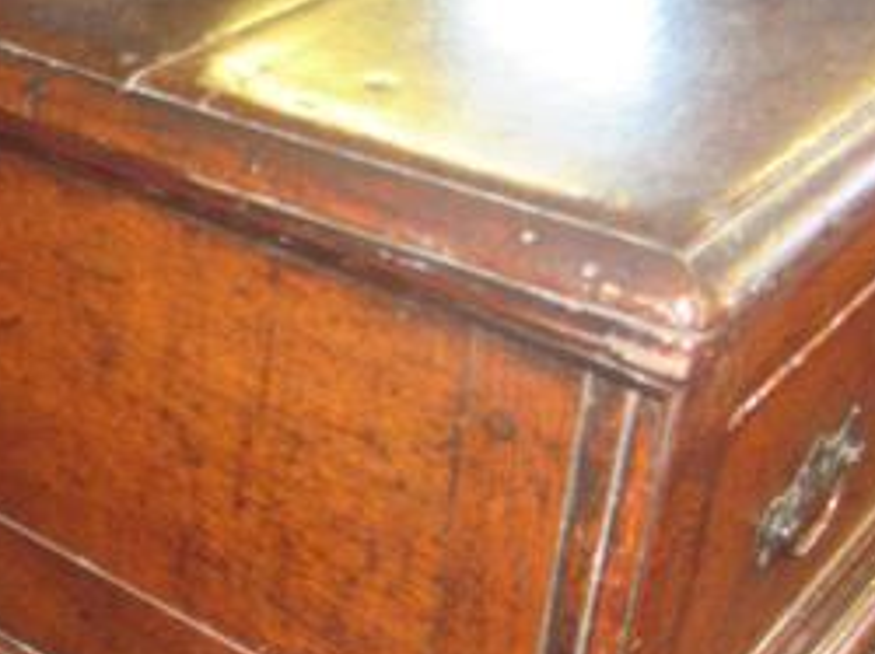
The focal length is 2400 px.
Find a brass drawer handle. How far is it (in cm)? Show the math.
Position in the image: (810, 494)
Edges: (761, 568), (862, 417)
Span in pixels = √((862 - 761)² + (568 - 417)²) = 182 px
True span ≈ 8.4 cm
Depth = focal length · true span / span in pixels = 2400 · 8.4 / 182 = 110.8 cm
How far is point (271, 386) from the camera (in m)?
1.03
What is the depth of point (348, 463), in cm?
101.9
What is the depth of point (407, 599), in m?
1.03
